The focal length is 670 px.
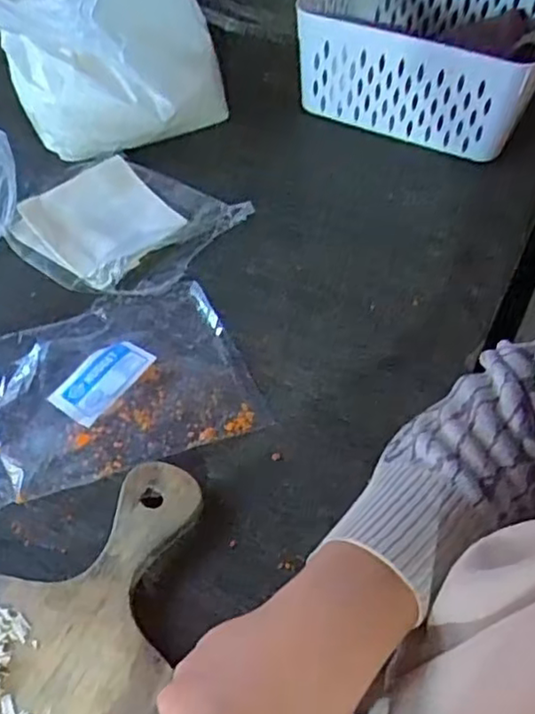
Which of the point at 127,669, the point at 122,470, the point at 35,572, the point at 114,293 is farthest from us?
the point at 114,293

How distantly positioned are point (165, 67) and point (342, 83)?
160mm

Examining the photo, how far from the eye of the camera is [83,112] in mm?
592

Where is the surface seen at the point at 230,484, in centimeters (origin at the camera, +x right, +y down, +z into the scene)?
(-2.4, 8.1, 41.6)

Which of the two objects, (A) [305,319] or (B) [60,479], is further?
(A) [305,319]

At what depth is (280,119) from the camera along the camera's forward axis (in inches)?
26.95

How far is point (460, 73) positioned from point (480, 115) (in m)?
0.042

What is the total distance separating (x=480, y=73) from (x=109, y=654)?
0.511m

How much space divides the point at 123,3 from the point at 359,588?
1.571 feet

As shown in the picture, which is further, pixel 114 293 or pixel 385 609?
pixel 114 293

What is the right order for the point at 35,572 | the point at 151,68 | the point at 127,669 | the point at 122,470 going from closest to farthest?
1. the point at 127,669
2. the point at 35,572
3. the point at 122,470
4. the point at 151,68

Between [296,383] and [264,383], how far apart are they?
23 mm

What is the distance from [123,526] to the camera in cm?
37.9

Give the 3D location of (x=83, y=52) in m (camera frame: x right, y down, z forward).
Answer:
(-0.153, -0.249, 0.571)

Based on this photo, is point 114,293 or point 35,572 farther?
point 114,293

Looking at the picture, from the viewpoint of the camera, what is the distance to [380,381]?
0.474 metres

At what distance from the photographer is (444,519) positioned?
0.324m

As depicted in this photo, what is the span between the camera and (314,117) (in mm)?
672

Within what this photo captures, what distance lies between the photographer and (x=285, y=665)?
270 mm

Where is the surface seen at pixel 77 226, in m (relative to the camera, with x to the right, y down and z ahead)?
(-0.155, -0.105, 0.546)

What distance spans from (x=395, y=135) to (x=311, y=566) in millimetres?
461

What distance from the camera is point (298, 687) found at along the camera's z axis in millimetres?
265

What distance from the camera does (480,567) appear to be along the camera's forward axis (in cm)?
27.6
